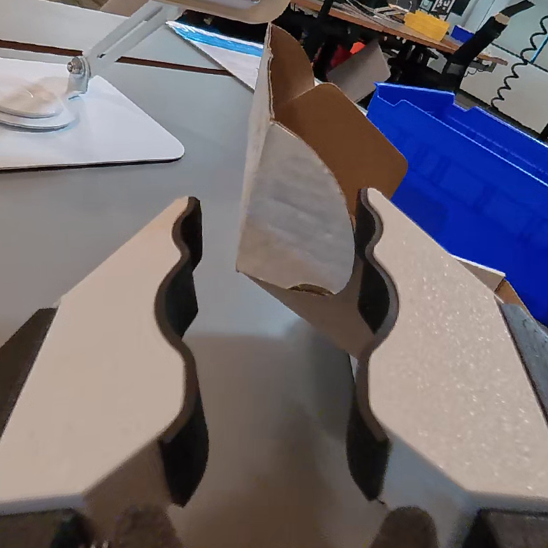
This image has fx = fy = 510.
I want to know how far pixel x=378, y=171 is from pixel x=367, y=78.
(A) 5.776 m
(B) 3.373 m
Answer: (B)
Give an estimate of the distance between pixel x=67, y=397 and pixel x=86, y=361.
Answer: 0.007 m
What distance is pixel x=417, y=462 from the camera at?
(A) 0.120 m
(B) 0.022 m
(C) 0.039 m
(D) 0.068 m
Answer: (D)
